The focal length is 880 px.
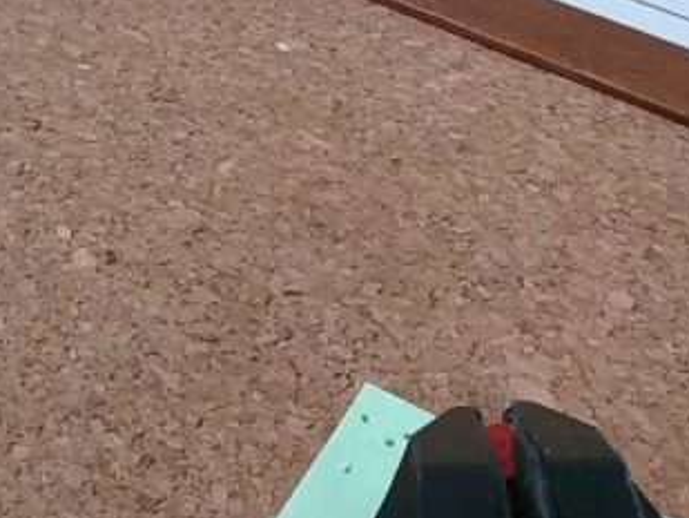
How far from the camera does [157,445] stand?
0.11 meters

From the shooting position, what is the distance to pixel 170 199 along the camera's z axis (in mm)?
137

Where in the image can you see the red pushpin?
(498,447)

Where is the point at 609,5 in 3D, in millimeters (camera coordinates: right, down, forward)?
(58, -55, 193)

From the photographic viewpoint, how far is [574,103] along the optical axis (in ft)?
0.49

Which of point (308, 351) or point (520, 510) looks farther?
point (308, 351)

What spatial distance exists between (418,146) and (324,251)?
1.07 inches

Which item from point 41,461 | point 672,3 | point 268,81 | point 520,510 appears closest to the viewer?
point 520,510

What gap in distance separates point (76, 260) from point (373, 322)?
1.75 inches

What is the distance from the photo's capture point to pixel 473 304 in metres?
0.12

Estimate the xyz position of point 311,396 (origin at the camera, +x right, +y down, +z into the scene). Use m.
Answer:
(-0.004, 0.018, 0.111)

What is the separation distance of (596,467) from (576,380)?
3.4cm

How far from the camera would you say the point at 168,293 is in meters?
0.12

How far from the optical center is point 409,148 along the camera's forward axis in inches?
5.65

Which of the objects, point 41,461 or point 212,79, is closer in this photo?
point 41,461

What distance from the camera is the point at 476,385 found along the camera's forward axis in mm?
111

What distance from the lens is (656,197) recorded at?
0.441ft
